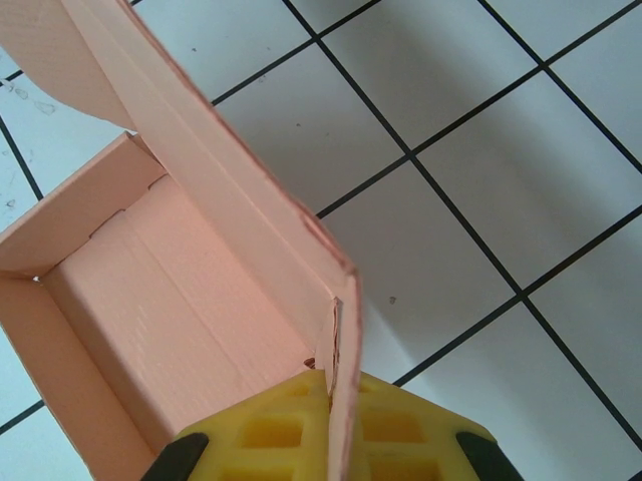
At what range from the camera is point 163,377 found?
0.697ft

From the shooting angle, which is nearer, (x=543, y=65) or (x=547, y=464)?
(x=547, y=464)

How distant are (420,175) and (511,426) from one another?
14.2cm

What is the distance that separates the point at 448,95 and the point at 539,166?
6.7 cm

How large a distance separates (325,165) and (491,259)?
10.8 cm

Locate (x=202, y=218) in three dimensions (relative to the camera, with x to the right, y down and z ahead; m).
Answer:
(-0.068, -0.015, 0.226)

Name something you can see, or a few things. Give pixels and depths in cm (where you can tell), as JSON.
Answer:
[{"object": "thin card wall", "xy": [346, 332]}, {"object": "open tray", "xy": [172, 302], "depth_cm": 22.0}]

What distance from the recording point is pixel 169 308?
0.219 meters

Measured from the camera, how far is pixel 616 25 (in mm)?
240

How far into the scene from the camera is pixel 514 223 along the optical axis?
0.725 feet

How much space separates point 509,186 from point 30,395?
29.5cm

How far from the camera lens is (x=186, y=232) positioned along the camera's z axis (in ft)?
0.743

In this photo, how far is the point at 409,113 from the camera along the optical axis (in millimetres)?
239

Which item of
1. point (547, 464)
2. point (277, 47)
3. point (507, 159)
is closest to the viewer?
point (547, 464)

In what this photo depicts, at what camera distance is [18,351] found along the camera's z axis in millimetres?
188

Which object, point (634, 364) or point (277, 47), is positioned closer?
point (634, 364)

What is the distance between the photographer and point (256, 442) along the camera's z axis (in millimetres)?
70

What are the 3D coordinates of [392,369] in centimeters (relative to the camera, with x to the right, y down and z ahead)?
(3.8, 6.6, 21.0)
